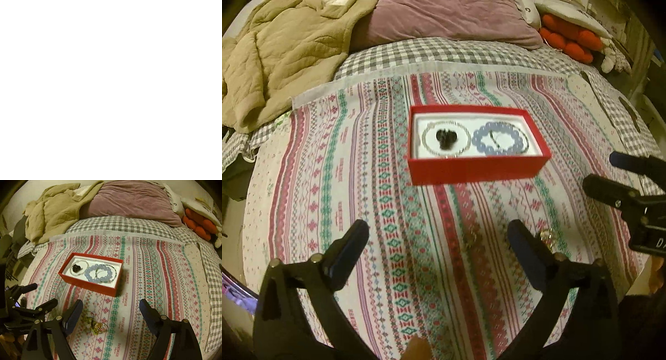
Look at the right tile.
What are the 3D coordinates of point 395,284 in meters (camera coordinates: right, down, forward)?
(-0.045, 0.122, 0.157)

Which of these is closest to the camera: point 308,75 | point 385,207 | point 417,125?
point 385,207

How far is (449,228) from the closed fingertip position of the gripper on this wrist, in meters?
0.069

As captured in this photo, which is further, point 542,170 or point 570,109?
point 570,109

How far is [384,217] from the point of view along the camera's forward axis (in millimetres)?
192

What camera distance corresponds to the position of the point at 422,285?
0.157 metres

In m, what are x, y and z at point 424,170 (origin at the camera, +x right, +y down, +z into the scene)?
(-0.014, -0.004, 0.189)

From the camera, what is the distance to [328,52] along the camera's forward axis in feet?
1.134

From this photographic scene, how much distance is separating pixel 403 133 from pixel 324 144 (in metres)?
0.147

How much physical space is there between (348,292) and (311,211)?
12.4 cm

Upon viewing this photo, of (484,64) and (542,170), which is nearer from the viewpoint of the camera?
(542,170)

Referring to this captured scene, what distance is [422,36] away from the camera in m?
0.438

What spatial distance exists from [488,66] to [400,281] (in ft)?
1.501

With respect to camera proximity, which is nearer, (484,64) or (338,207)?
(338,207)

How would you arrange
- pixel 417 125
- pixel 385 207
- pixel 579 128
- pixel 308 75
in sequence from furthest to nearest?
1. pixel 308 75
2. pixel 579 128
3. pixel 417 125
4. pixel 385 207

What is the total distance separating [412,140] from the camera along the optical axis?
204 millimetres

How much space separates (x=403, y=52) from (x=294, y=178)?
0.379 metres

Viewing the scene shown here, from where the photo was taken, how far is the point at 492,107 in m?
0.226

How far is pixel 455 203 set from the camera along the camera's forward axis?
207mm

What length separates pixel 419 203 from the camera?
206mm

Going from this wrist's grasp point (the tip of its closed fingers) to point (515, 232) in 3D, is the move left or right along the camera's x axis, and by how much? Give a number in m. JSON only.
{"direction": "right", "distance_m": 0.049}

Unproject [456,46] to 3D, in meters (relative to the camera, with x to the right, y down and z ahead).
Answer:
(0.055, -0.365, 0.383)

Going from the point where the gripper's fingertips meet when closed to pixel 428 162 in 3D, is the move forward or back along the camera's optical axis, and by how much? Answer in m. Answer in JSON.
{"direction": "forward", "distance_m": 0.047}

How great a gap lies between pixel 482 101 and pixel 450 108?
0.117 m

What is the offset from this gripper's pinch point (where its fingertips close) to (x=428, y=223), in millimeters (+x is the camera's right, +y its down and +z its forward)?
(-10, 22, 62)

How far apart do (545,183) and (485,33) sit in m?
0.589

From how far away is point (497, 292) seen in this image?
152mm
